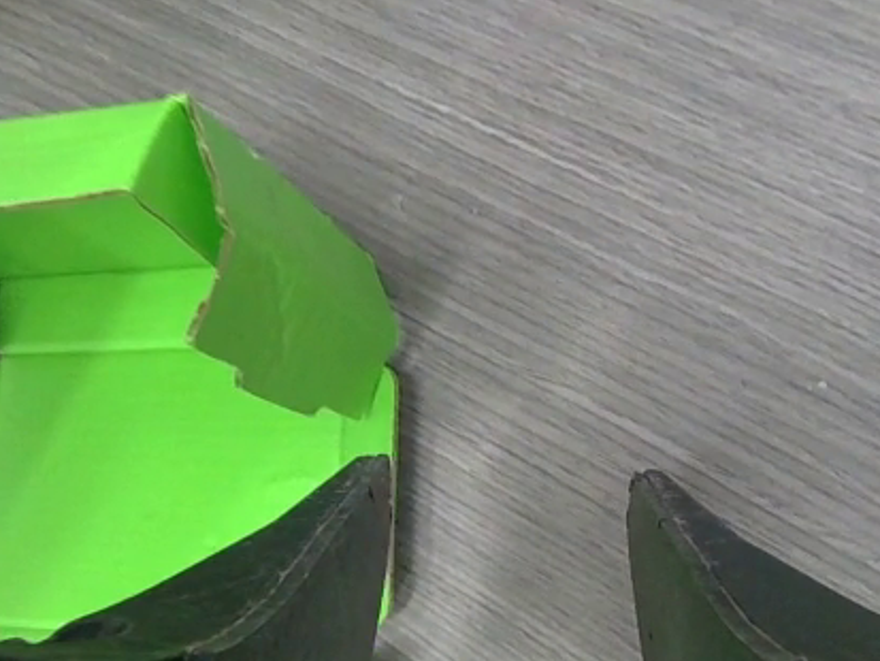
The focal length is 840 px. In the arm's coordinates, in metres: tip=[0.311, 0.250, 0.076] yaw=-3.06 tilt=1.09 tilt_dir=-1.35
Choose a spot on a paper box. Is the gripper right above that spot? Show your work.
Paper box: pixel (145, 318)
Going straight down, the gripper lands at: (568, 501)
Gap right in the picture: about -0.124 m
Gap up in the picture: about 0.054 m
Picture right, in the arm's axes = (cos(yaw), sin(yaw)) = (cos(-3.06), sin(-3.06)) = (-0.997, -0.082)
Picture up, in the arm's axes = (-sin(yaw), cos(yaw)) = (0.082, -0.997)
Move = gap right * picture right + gap up * picture up = -0.124 * (-0.997, -0.082) + 0.054 * (0.082, -0.997) = (0.128, -0.044) m
New position = tip + move = (0.311, 0.250) + (0.128, -0.044) = (0.439, 0.206) m
Distance to move = sqrt(0.128^2 + (-0.044)^2) = 0.135 m
Lined up (within 0.02 m)? 0.135 >= 0.02, so no
